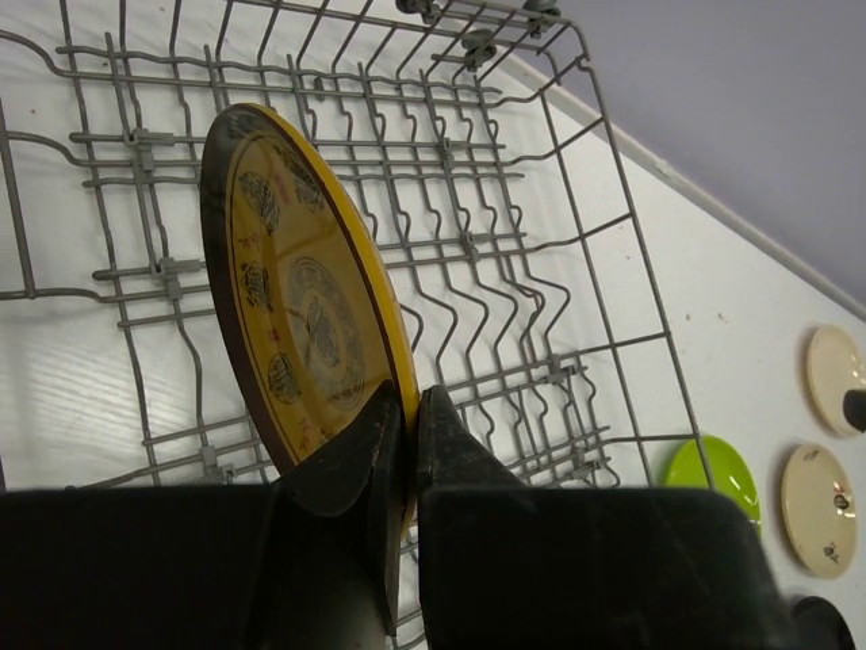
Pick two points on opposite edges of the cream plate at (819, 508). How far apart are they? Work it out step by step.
Real span ≈ 14.9 cm
Edges: (814, 444), (823, 576)
Span in pixels = √((823 - 814)² + (576 - 444)²) = 132 px
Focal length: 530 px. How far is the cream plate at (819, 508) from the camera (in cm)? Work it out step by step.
Depth = focal length × real span / span in pixels = 530 × 14.9 / 132 = 59.8 cm
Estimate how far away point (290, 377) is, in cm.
21.2
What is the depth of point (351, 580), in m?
0.066
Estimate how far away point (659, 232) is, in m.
0.585
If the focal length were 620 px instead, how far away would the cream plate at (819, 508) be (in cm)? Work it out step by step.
Depth = focal length × real span / span in pixels = 620 × 14.9 / 132 = 70.0 cm
